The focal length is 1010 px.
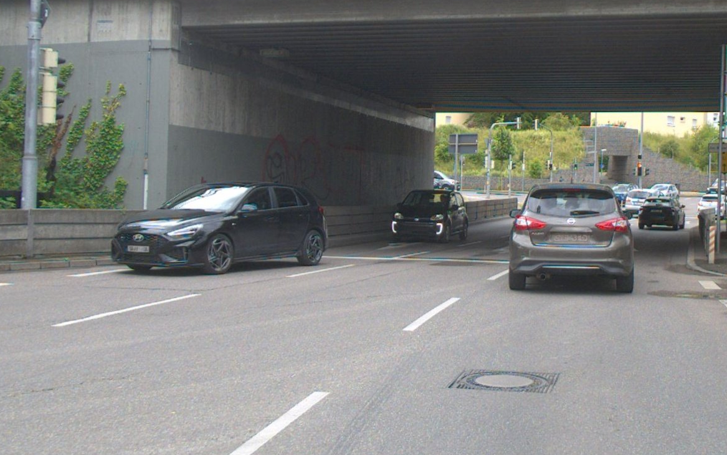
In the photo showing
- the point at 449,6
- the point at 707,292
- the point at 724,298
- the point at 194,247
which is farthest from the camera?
the point at 449,6

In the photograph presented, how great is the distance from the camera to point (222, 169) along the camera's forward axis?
26.3m

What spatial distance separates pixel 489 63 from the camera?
94.8ft

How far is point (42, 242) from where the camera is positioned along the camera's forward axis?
58.5ft

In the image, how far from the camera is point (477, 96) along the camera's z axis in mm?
37646

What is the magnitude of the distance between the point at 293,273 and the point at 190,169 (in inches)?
334

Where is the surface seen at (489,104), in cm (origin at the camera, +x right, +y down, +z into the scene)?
(521, -486, 4133)

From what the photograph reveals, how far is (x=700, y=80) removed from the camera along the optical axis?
31.4 metres

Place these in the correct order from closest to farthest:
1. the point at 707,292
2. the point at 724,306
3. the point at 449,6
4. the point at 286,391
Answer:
the point at 286,391 → the point at 724,306 → the point at 707,292 → the point at 449,6

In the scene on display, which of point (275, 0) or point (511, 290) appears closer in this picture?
point (511, 290)

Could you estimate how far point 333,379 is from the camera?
780 cm

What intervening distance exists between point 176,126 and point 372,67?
8013 millimetres

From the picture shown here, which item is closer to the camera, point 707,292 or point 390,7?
point 707,292

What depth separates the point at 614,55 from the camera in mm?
26458

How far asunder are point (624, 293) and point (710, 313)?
7.41ft

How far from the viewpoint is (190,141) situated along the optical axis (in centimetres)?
2472

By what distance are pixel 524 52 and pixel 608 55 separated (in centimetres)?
228

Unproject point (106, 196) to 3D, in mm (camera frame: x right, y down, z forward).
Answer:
(-5999, -714, 24311)

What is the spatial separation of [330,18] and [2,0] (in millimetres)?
8027

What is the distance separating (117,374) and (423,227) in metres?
20.9

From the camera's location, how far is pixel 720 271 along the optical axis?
17.8 metres

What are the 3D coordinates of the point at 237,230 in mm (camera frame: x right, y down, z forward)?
(-2040, 37, 16699)

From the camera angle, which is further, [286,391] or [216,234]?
[216,234]
